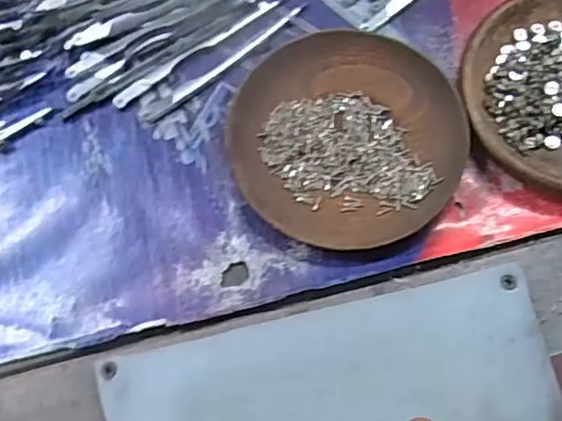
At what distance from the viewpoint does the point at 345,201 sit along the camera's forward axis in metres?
0.311

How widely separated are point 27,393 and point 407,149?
0.704 ft

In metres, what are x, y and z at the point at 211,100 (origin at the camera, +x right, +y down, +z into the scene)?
(-0.037, -0.059, 0.339)

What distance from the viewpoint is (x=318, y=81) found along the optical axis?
331 millimetres

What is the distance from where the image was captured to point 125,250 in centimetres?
31.7

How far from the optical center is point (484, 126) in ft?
1.012

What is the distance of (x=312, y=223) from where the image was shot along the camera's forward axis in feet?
1.003

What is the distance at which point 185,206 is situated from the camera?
1.060 feet

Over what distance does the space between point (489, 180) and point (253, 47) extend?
0.476 ft

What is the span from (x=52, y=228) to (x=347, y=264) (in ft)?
0.488

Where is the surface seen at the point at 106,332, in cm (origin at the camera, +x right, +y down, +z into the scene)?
(-8.1, 5.7, 30.2)

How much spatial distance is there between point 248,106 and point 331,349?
12.8cm

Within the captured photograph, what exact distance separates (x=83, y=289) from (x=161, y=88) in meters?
0.113

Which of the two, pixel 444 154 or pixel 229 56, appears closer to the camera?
pixel 444 154

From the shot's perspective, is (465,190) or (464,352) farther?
(465,190)

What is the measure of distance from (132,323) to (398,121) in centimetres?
16.6

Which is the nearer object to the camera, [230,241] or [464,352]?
[464,352]

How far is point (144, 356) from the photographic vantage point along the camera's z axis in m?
0.298

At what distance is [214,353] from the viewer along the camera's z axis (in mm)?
297

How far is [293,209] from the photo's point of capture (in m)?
0.309

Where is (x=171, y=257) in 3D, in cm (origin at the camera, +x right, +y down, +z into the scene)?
(-5.4, 2.3, 31.4)
